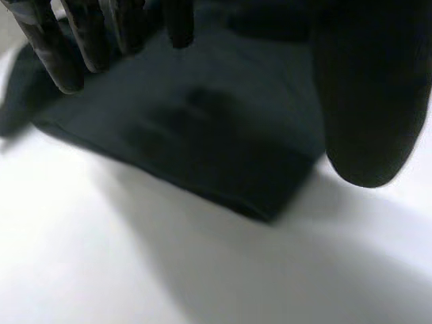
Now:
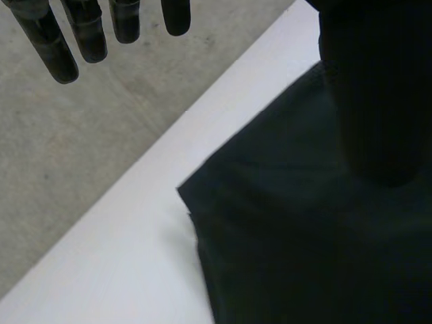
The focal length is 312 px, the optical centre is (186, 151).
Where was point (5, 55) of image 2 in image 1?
out of view
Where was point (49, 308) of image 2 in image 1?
out of view
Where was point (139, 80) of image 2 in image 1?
out of view
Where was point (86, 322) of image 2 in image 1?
out of view
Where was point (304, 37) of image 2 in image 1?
out of view
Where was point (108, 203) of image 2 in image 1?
[0, 62]
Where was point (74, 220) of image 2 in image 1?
out of view
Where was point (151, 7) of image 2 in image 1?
out of view
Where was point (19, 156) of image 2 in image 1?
out of view
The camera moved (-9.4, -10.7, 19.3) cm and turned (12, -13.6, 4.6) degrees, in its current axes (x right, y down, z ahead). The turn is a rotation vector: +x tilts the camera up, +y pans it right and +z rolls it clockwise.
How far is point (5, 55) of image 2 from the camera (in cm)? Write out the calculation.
Match in image 1: out of view, so can't triangulate
Depth ≈ 50.5 cm
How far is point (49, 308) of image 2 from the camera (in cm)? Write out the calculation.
Match in image 1: out of view, so can't triangulate
Depth ≈ 39.8 cm
